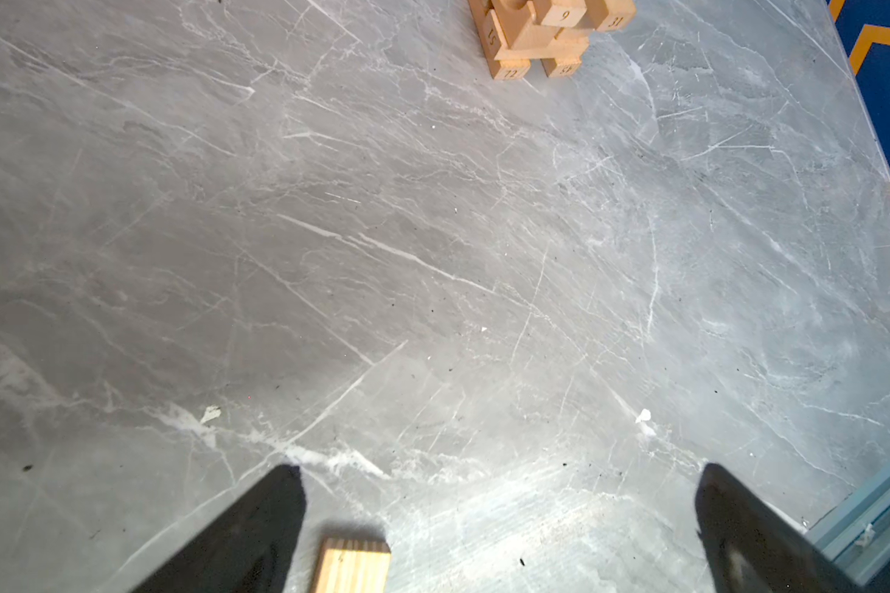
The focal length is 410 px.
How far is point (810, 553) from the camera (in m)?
0.067
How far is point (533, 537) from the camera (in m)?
0.230
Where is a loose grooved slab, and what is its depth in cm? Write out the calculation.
Location: (349, 582)
Endpoints: (313, 577), (384, 592)
Size in pixels = √((384 - 313)² + (592 - 577)²) = 73 px
Actual size ≈ 3.1 cm
Depth = focal length · actual size / size in pixels = 410 · 3.1 / 73 = 17.4 cm
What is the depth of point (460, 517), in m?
0.217
